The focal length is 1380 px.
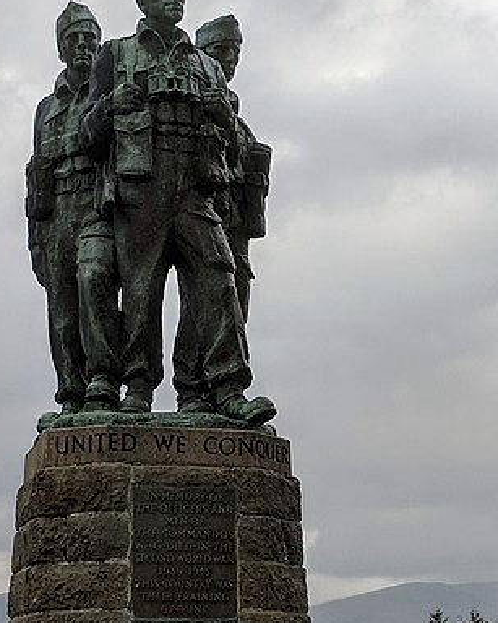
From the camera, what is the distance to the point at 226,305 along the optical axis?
1108cm

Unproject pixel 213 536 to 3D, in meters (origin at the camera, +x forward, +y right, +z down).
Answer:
(10.04, -0.26, 1.62)

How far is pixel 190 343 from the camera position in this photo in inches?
453

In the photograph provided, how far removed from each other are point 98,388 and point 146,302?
2.63ft

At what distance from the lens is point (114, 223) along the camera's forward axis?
1111 centimetres

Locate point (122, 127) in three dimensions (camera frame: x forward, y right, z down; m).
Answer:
(10.90, -1.00, -1.45)

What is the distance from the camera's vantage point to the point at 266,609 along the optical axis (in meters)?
10.0

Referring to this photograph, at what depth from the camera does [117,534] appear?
32.4 ft

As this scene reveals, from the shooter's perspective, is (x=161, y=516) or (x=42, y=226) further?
(x=42, y=226)

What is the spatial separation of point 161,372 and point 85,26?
319cm

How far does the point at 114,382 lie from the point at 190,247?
4.05ft

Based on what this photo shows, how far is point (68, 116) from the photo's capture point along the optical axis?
1177 centimetres

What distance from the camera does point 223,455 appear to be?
1027 centimetres

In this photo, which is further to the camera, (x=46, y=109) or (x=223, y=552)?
(x=46, y=109)

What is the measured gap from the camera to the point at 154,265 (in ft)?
36.2

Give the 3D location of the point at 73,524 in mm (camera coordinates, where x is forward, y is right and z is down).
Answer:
(9961, -1258, 1531)

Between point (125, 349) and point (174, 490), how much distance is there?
1.48 metres

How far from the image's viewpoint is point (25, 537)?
408 inches

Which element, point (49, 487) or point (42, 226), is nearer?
point (49, 487)

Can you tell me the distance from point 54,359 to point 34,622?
2.65 meters

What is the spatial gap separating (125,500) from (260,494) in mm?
1017
